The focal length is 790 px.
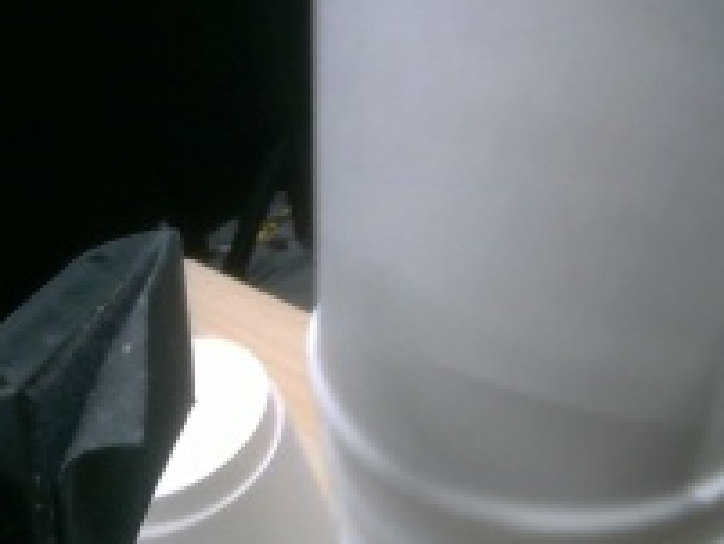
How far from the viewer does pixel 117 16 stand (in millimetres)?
1220

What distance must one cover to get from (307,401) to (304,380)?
0.021 metres

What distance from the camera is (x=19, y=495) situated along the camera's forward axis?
6.9 centimetres

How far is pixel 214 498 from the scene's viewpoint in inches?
7.97

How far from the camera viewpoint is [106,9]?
3.950ft

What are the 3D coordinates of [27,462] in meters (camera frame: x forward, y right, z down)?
(0.068, -0.028, 0.016)

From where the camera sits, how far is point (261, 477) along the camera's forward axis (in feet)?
0.690

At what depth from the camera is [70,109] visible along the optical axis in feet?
3.908

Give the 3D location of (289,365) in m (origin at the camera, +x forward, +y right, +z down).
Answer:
(0.589, -0.052, 0.068)

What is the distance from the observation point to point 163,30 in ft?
4.213

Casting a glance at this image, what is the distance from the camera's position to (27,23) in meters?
1.121

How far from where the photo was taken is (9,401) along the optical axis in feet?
0.217

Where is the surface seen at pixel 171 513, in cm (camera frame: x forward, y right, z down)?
(20.0, -4.6, 5.9)
